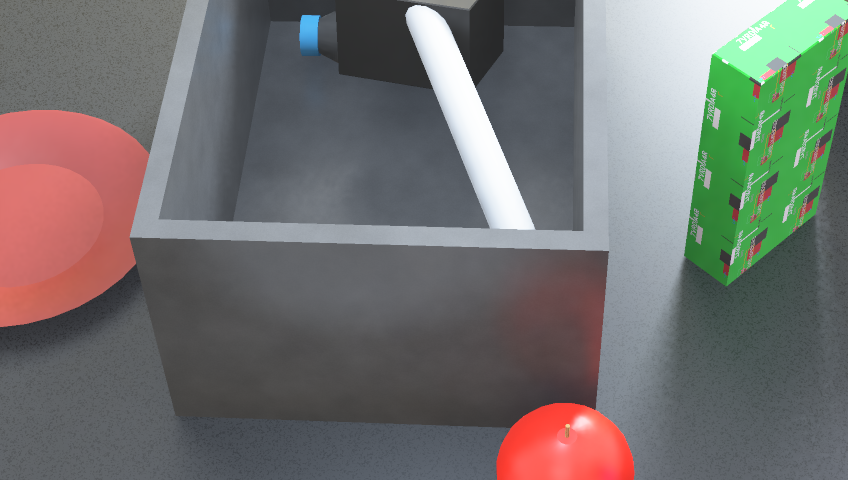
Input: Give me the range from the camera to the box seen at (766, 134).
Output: 97.0 cm
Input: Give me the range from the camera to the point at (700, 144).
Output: 100.0 cm
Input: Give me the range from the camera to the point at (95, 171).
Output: 114.1 cm
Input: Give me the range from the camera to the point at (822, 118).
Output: 101.6 cm
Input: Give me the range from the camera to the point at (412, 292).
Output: 90.2 cm
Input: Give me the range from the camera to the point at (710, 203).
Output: 102.6 cm
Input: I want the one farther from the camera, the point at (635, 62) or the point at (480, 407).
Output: the point at (635, 62)
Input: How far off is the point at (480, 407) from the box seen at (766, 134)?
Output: 23.8 cm
